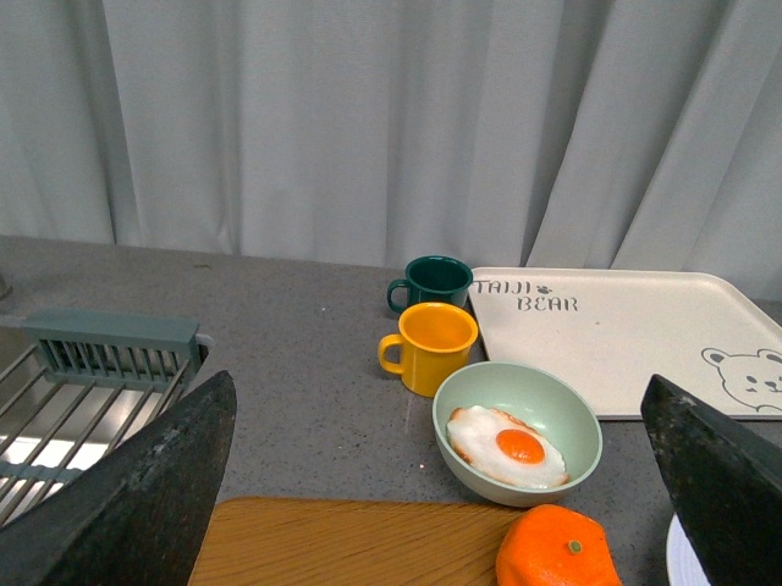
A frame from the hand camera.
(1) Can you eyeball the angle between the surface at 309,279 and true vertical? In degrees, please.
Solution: 90
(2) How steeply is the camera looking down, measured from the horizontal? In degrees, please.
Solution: 33
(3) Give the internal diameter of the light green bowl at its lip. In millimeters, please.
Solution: 121
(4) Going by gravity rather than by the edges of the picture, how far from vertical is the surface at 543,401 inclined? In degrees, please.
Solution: 26
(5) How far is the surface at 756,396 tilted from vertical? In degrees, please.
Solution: 89
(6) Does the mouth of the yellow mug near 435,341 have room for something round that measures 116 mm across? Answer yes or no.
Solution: no
